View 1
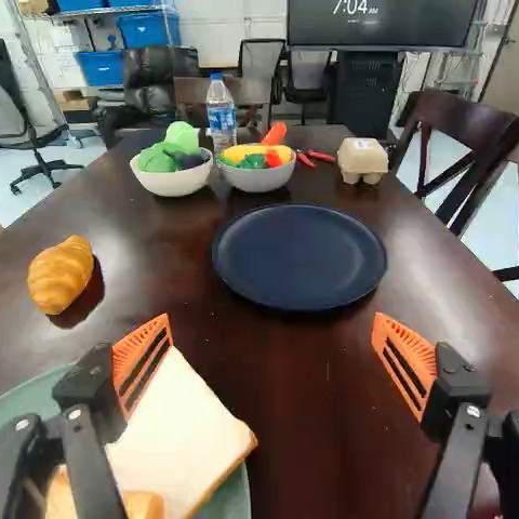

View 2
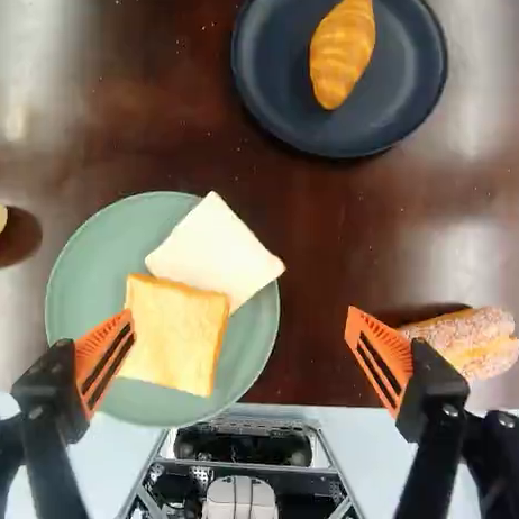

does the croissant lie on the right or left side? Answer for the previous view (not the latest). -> left
